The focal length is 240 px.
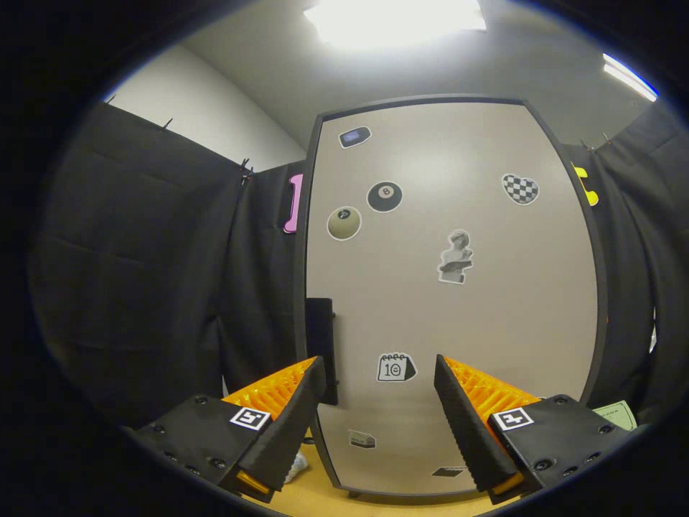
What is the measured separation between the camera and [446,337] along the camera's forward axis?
0.649ft

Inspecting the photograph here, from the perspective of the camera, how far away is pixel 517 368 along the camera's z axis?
0.16m

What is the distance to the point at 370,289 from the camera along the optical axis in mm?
239

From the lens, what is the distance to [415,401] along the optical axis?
0.19 meters

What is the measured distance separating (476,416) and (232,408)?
0.10 m

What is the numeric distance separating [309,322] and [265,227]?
84.0cm

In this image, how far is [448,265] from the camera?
21.3 cm

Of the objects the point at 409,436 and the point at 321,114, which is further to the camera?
the point at 321,114

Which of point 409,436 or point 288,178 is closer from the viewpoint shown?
point 409,436

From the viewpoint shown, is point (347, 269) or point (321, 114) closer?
point (347, 269)

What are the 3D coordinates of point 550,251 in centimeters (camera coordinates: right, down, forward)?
(21.4, -1.0, 16.8)

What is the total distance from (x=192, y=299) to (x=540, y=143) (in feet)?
4.33

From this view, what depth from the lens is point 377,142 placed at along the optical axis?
283 mm

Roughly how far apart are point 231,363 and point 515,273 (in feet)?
3.41

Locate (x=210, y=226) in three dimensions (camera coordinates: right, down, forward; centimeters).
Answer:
(-71.5, -19.0, 105.5)

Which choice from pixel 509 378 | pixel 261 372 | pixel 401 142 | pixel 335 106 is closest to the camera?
pixel 509 378

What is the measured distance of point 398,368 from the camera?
0.685 feet

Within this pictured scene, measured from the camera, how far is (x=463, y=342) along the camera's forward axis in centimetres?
19.0

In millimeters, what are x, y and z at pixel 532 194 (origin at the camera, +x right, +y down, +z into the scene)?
(209, -87, 185)

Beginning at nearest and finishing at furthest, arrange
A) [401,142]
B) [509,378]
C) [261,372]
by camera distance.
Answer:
[509,378] → [401,142] → [261,372]

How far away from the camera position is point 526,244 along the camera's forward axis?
0.18 meters

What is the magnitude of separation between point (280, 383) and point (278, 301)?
78.3 centimetres

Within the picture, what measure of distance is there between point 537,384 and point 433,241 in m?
0.22
